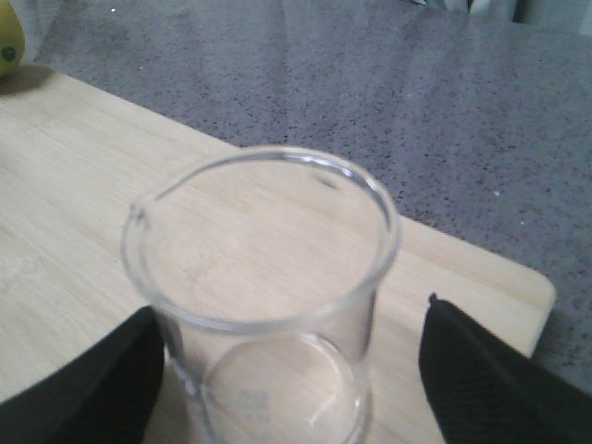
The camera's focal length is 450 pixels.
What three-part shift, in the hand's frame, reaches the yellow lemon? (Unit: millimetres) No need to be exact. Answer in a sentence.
Head 164 millimetres to the left, 77 millimetres up and 187 millimetres forward.
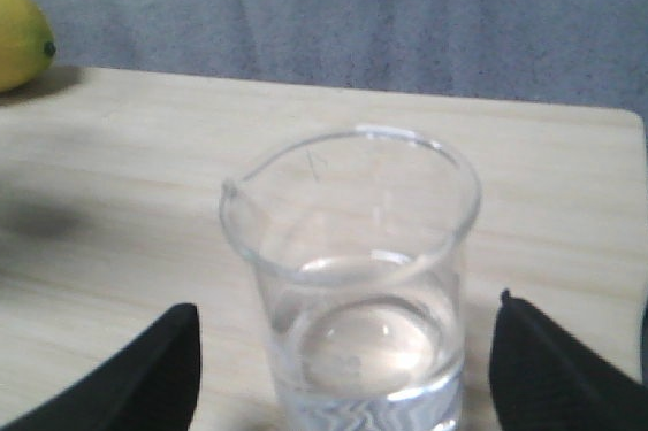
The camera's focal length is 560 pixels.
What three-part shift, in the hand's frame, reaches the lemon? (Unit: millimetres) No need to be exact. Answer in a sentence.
Head 171 millimetres to the left, 35 millimetres up and 204 millimetres forward.
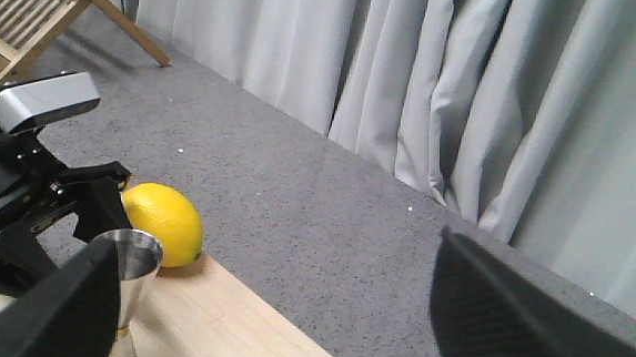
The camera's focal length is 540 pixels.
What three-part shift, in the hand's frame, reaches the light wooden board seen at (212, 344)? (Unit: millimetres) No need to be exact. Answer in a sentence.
Head 53 millimetres to the left, 237 millimetres down and 241 millimetres forward.
